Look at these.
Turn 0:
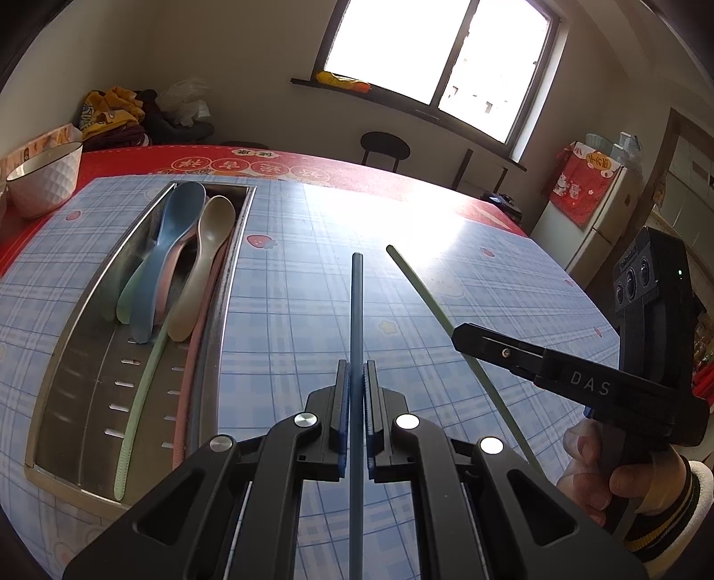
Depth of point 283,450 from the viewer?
6.4 cm.
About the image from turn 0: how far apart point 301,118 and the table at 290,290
117.1 cm.
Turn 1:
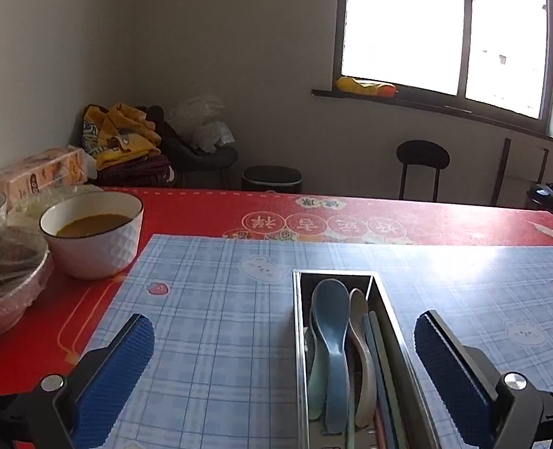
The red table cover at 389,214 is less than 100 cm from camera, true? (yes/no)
Yes.
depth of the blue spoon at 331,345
26.1 cm.
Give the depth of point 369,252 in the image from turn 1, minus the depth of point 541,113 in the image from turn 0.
-71.7 cm.
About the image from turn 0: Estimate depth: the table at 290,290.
21.3 cm.
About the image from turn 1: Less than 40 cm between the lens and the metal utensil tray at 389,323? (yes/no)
Yes.
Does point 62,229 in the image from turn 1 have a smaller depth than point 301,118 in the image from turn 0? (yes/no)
Yes.
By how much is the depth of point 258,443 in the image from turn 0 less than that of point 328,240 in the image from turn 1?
43.1 cm.
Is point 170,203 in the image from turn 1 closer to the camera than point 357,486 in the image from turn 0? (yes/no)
No.
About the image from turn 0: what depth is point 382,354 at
19.1 cm.
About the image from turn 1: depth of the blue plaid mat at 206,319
32.6 cm.
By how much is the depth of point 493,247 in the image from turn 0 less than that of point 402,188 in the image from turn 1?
90.7 cm.
